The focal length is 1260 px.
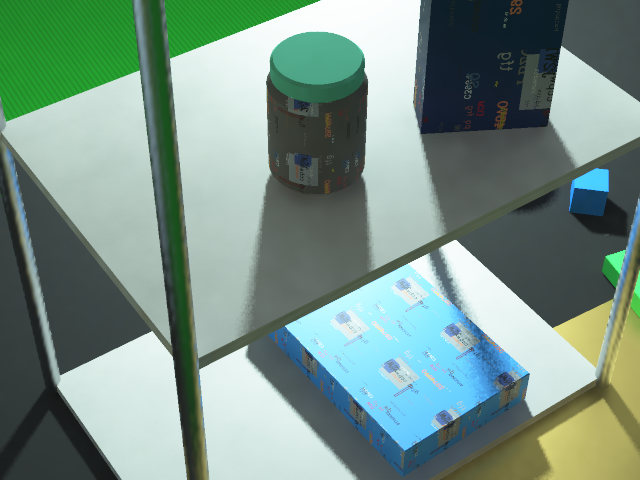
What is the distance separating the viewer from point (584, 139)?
91.8cm

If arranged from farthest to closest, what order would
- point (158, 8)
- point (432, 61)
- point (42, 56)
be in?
point (42, 56) → point (432, 61) → point (158, 8)

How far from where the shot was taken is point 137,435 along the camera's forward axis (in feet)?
3.559

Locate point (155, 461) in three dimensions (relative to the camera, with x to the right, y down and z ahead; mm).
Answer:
(-139, 187, 1066)

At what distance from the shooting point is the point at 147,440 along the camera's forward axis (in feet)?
3.547

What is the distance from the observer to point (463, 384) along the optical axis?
1.081 m

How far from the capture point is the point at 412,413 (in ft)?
3.471

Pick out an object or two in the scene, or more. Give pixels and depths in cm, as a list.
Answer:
- box [404,367]: 109.4 cm

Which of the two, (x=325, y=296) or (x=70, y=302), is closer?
(x=325, y=296)

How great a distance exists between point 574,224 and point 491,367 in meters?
0.262

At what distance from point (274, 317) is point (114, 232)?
0.436 ft

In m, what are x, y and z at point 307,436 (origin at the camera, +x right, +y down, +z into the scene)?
(-0.011, 0.169, 1.085)

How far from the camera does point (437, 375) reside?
108.8 centimetres

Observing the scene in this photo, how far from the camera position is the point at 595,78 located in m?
0.970

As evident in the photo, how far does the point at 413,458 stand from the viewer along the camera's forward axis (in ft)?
3.435

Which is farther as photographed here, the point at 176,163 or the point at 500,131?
the point at 500,131

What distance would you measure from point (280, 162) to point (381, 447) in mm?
316

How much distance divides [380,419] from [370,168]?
257mm
